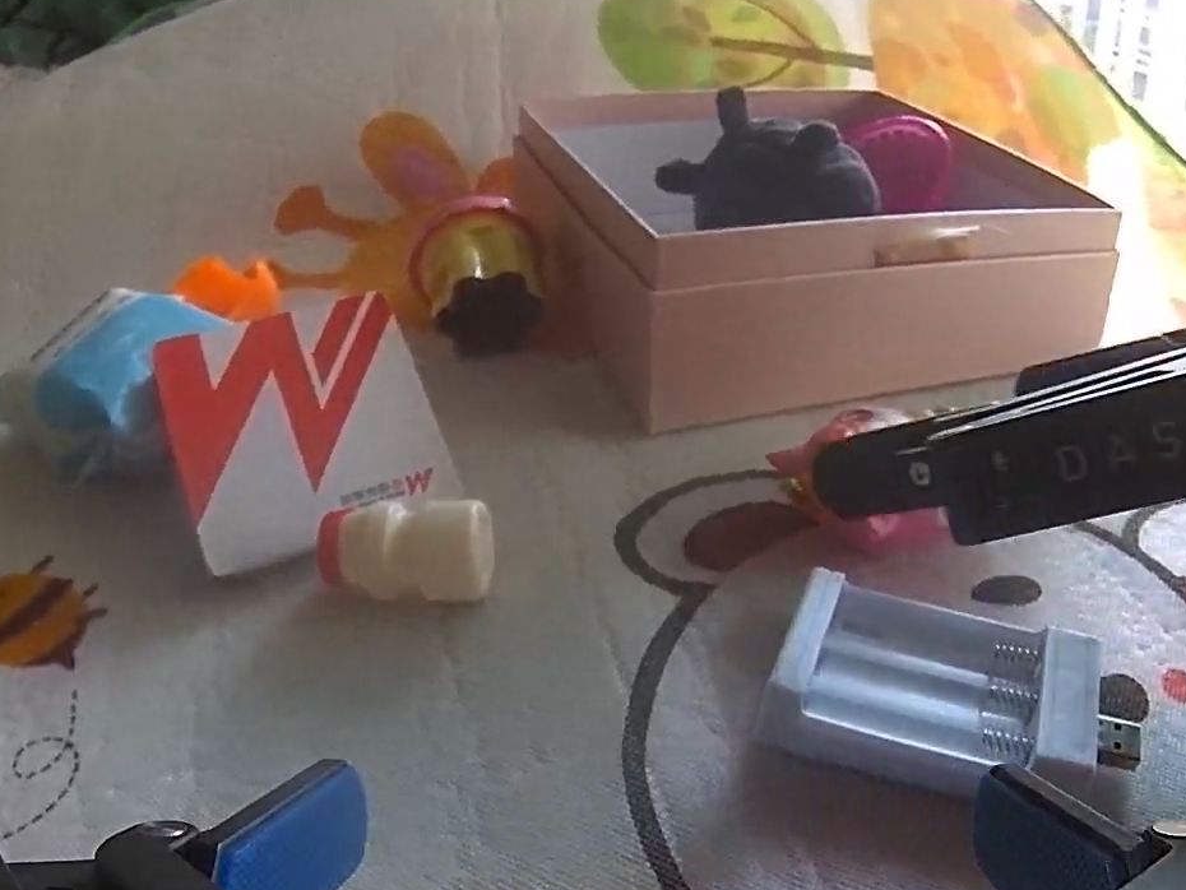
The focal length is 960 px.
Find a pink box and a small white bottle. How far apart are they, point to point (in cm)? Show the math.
Pink box: pixel (737, 321), depth ≈ 29.8 cm
Small white bottle: pixel (432, 546), depth ≈ 23.4 cm
Gap across the image ≈ 10.7 cm
Depth gap = 29.8 - 23.4 = 6.4 cm
Total distance = sqrt(gap across the image^2 + depth gap^2) = sqrt(10.7^2 + 6.4^2) = 12.5 cm
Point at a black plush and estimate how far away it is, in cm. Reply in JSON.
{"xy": [765, 172], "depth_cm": 37.2}
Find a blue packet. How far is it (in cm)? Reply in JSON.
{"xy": [86, 402], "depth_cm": 25.9}
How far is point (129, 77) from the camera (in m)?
0.404
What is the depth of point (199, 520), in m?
0.246
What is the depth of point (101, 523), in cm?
27.2
